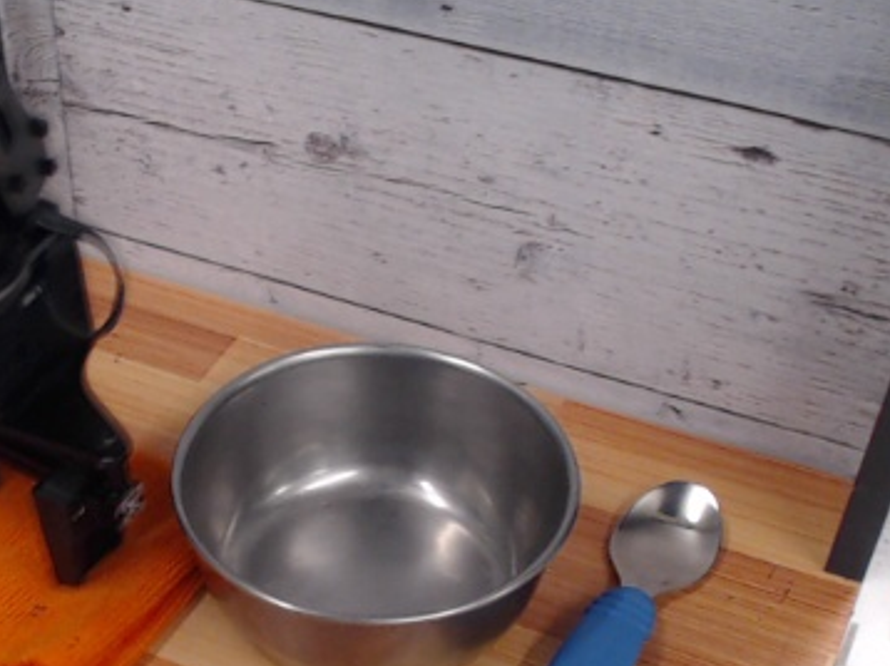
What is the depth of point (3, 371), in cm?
42.8
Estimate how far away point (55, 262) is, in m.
0.43
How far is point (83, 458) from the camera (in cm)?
42.5
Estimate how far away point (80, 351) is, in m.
0.45
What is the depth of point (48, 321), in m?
0.44
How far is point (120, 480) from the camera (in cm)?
43.7
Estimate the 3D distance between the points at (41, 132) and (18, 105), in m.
0.02
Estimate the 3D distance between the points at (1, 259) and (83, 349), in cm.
4.9
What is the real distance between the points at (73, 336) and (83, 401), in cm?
2.1
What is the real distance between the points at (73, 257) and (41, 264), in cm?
1.4
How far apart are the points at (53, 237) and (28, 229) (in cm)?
2.0
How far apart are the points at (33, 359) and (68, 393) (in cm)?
1.6
